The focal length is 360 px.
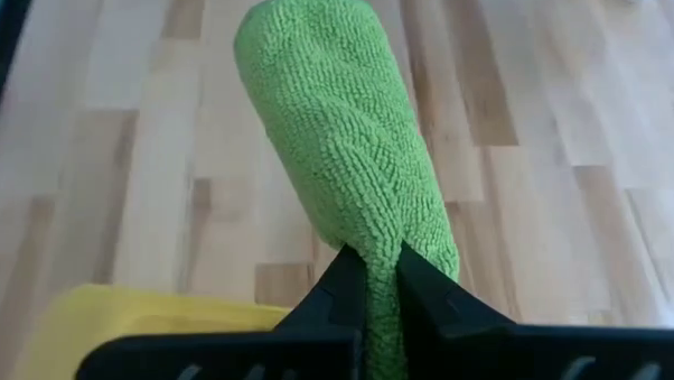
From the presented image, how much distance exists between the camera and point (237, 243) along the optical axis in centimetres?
24.6

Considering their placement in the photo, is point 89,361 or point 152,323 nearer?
point 89,361

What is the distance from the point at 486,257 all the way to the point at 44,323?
29.0 centimetres

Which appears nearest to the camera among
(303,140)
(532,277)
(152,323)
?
(303,140)

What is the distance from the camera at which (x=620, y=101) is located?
348 mm

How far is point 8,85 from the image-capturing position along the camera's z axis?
0.890ft

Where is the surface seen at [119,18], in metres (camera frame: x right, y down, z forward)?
(-0.185, -0.145, 0.309)

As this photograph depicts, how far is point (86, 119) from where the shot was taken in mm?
269

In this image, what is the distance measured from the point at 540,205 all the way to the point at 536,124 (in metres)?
0.079

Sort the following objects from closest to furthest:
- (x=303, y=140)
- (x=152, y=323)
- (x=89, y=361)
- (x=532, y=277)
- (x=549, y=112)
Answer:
(x=89, y=361) → (x=303, y=140) → (x=152, y=323) → (x=532, y=277) → (x=549, y=112)

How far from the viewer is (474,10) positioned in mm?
372

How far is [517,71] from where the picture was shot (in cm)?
34.6

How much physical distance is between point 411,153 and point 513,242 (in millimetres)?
202

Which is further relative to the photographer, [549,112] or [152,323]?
[549,112]

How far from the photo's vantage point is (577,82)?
1.148 feet

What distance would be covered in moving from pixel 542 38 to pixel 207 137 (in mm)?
340

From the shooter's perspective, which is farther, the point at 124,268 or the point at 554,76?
the point at 554,76

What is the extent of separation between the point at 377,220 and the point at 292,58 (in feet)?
0.197

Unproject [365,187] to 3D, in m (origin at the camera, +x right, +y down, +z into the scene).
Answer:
(0.008, -0.001, 0.100)

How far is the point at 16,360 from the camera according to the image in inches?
8.03

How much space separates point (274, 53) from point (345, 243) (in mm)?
66

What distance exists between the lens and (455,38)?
0.352m

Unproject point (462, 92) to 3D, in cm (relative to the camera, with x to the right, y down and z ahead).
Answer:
(11.3, -8.7, 32.6)
